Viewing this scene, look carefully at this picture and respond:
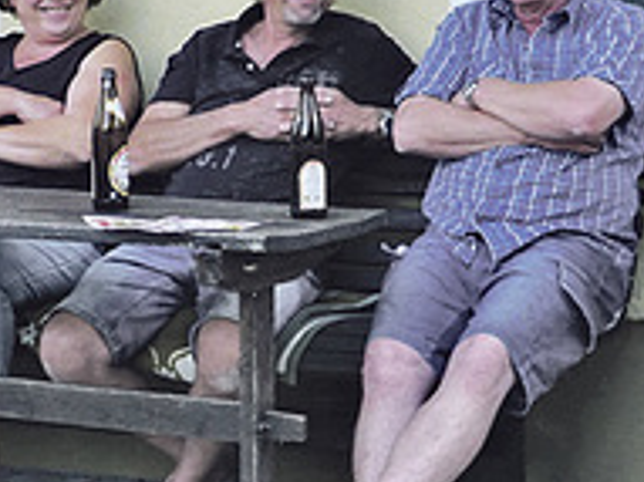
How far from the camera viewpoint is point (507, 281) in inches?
198

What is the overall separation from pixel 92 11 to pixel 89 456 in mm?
1095

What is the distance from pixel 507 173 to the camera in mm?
5173

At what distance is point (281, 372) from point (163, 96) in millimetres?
879

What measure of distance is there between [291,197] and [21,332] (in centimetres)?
74

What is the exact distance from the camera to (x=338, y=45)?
555 centimetres

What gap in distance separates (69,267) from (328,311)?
64cm

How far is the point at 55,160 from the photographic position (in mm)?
5657

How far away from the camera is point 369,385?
16.3 ft

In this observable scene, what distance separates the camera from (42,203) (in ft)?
17.2

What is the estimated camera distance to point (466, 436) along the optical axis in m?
4.82

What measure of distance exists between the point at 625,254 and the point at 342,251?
72cm

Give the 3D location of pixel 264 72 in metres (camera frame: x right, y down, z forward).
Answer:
(-0.13, -0.38, 5.58)

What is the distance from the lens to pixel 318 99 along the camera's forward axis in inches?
214

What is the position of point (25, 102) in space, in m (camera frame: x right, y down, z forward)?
(-0.68, -0.32, 5.73)

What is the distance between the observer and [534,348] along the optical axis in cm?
493

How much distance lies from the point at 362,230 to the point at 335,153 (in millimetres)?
587

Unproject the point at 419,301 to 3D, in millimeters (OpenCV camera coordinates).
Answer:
(195, 121, 5037)
